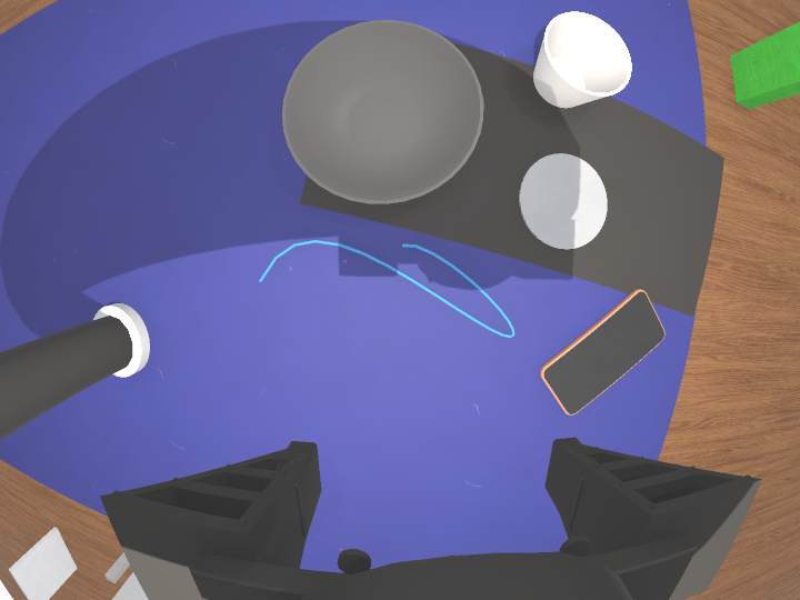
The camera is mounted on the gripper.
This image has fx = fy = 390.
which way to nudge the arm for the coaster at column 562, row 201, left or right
Right
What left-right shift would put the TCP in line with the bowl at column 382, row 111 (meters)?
0.030 m left
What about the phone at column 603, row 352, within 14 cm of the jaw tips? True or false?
False
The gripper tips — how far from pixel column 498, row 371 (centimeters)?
29.7 cm
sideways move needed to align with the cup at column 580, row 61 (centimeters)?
17.2 cm right
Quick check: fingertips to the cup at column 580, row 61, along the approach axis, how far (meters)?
0.254 m
